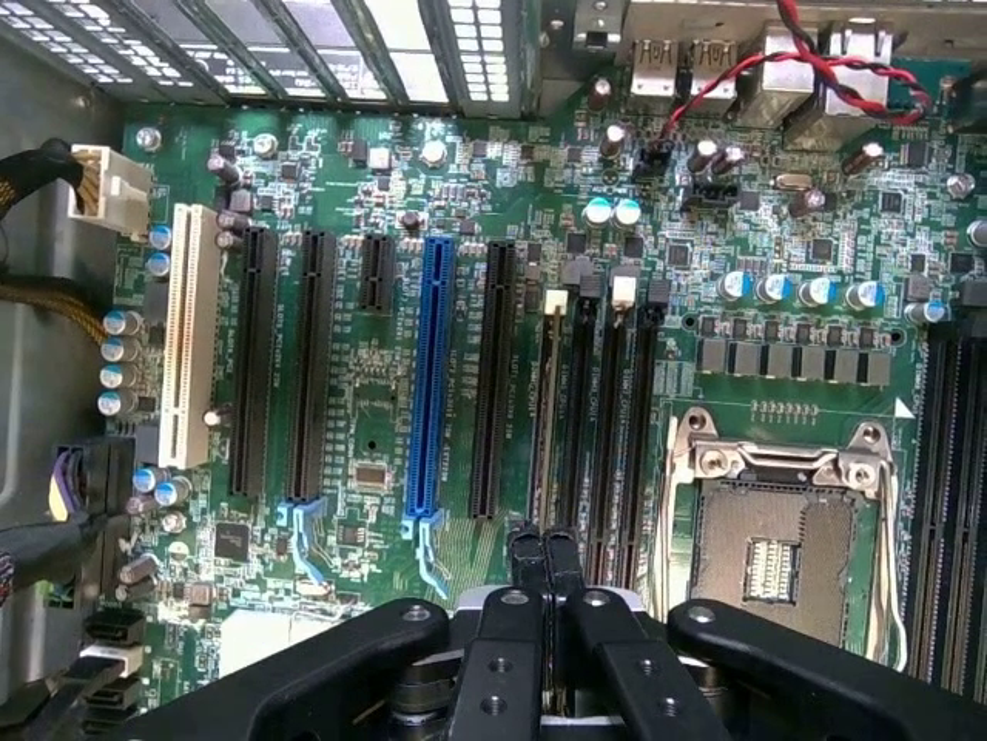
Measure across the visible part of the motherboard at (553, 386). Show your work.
Actual span ≈ 27.2 cm
Edge pixels: (102, 408), (926, 368)
Apparent span = √((926 - 102)² + (408 - 368)²) = 825 px
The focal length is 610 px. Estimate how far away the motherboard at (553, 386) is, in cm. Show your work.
Distance from the camera = focal length · actual span / apparent span = 610 · 27.2 / 825 = 20.1 cm
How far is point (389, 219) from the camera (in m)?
0.205
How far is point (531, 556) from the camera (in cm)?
13.9
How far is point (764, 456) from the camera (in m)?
0.195
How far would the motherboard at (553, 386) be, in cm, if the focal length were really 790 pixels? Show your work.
Distance from the camera = focal length · actual span / apparent span = 790 · 27.2 / 825 = 26.0 cm
